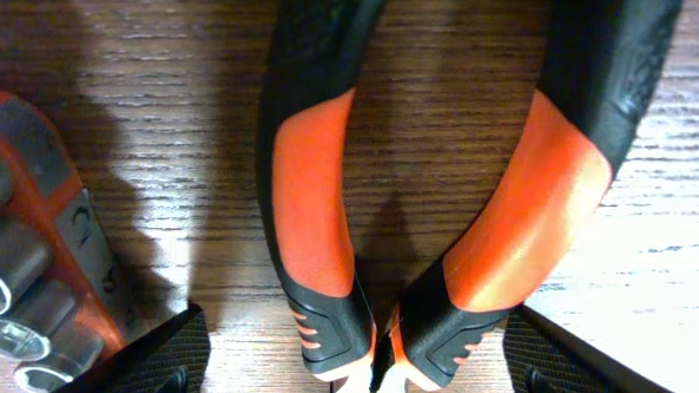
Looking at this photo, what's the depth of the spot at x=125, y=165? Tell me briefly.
The spot at x=125, y=165 sits about 2.9 inches away.
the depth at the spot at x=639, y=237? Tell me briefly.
Estimated at 3.2 inches.
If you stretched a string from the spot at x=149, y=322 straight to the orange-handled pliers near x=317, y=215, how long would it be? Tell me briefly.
I get 2.7 inches.
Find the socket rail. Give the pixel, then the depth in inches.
x=28, y=274, 2.6 inches
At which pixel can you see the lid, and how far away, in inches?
This photo doesn't show any lid.
